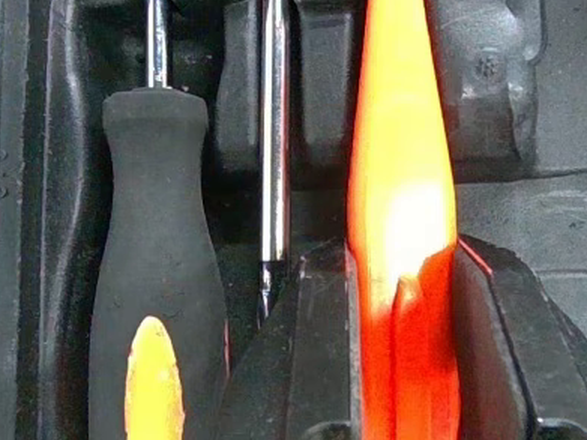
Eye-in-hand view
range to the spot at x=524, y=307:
7.1 centimetres
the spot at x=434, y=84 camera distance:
9.3 centimetres
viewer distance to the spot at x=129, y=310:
9.2 centimetres
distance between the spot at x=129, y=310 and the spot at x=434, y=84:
5.9 centimetres
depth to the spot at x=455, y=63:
9.3 centimetres
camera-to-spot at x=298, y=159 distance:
10.3 centimetres
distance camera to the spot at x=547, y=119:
10.4 centimetres
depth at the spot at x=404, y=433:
8.5 centimetres
